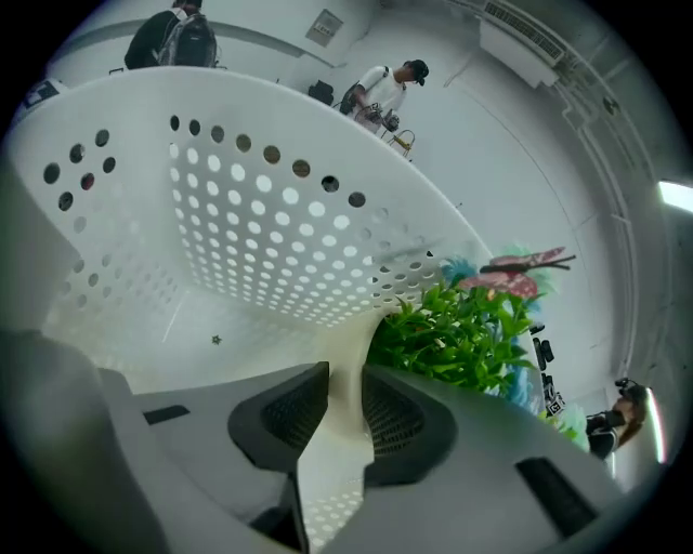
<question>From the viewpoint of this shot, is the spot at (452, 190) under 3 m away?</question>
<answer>yep</answer>
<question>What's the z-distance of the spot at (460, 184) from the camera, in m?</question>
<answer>1.74</answer>
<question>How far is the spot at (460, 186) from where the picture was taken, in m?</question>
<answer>1.75</answer>
